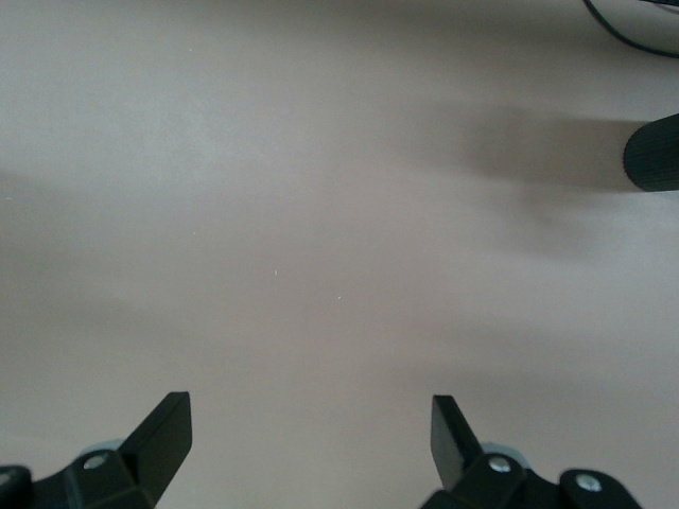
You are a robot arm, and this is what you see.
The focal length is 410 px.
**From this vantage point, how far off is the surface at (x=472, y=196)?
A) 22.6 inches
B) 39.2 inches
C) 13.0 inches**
A

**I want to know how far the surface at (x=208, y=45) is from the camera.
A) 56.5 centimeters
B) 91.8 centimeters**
A

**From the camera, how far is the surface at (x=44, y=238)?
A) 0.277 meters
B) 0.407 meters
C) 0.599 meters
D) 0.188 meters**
C

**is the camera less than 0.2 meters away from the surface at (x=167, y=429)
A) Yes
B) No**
A

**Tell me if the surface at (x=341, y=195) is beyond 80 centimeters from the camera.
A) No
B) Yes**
A

